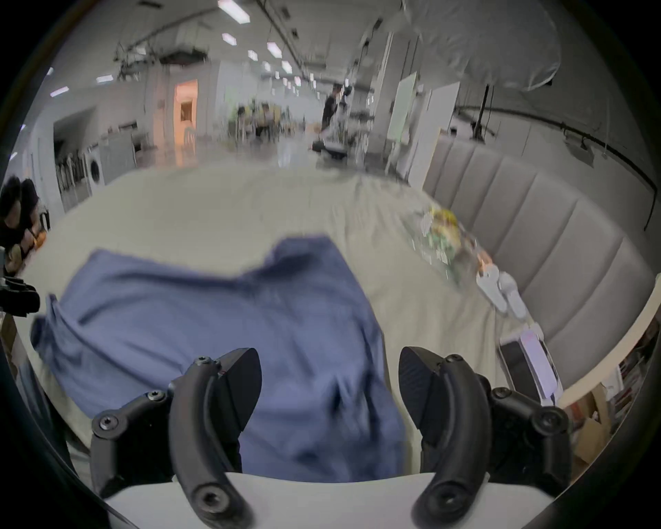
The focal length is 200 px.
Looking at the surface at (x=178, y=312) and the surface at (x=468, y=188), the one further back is the surface at (x=468, y=188).
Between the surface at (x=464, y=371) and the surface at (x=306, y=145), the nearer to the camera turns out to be the surface at (x=464, y=371).
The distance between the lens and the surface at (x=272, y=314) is 266 mm.
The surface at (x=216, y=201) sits 499 mm from the camera.
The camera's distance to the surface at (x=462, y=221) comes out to 658 mm.
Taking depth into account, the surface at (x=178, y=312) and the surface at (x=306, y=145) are 5784 mm apart.
